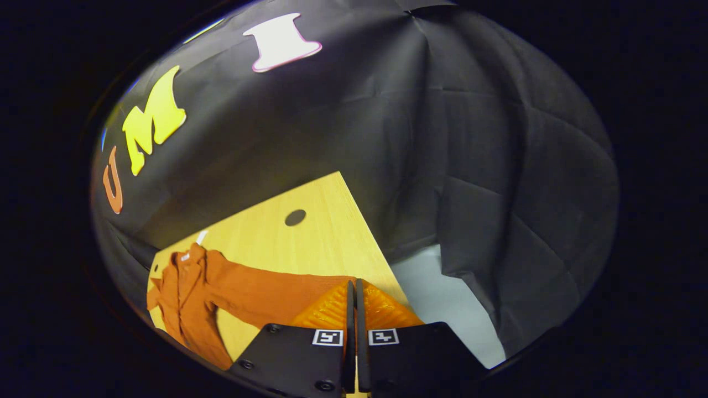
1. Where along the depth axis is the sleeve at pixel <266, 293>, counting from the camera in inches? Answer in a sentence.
Seen from the camera, the sleeve at pixel <266, 293> lies at a depth of 9.7 in.
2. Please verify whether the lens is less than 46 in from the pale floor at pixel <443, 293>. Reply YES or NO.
YES
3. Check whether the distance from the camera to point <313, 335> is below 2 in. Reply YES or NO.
NO
